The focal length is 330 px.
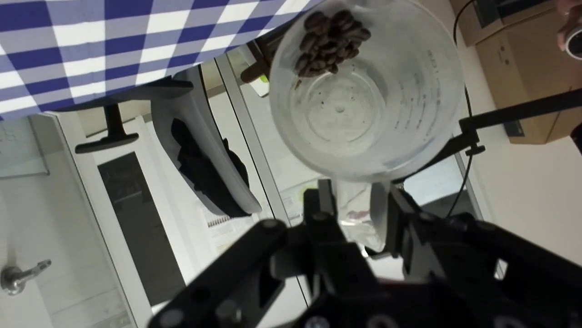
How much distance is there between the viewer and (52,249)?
7.077 feet

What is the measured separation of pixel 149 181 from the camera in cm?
266.5

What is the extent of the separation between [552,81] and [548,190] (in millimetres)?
1000

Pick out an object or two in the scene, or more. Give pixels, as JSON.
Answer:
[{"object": "jug", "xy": [400, 104]}]

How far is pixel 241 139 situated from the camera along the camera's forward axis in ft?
8.431

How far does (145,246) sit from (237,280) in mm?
2941

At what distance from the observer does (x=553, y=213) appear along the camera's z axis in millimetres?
2307

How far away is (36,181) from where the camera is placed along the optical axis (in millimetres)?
2200

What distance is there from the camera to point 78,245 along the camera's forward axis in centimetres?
238.4

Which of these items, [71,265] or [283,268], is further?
[71,265]

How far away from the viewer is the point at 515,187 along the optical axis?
227.6cm

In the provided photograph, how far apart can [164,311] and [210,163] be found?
45.11 inches

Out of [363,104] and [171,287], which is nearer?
[363,104]

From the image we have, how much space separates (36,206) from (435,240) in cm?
264.6

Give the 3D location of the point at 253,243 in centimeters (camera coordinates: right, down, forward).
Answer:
(-1.3, 2.6, 11.1)

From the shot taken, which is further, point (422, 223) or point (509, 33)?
point (509, 33)

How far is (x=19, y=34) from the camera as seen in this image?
0.913 feet

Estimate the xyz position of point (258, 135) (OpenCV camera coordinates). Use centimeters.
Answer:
(-25.6, -22.5, 257.1)
